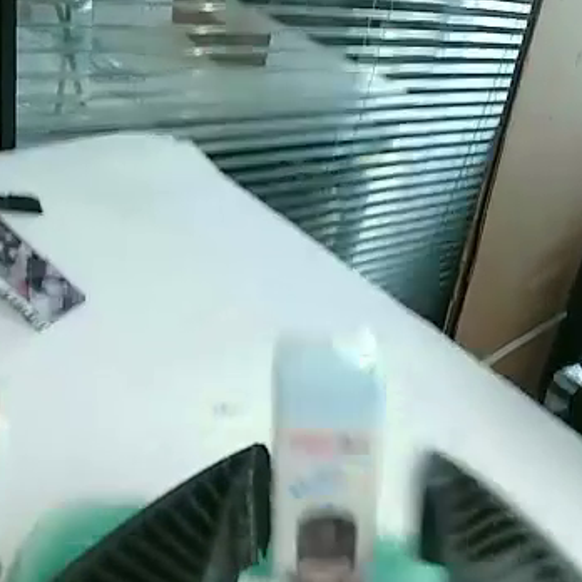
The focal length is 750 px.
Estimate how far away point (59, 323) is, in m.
0.489
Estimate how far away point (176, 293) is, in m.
0.546
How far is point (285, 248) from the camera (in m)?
0.631
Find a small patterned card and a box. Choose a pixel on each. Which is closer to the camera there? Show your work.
Small patterned card: pixel (14, 266), depth ≈ 48.1 cm
Box: pixel (326, 507), depth ≈ 12.8 cm
Depths: 12.8 < 48.1
Answer: box
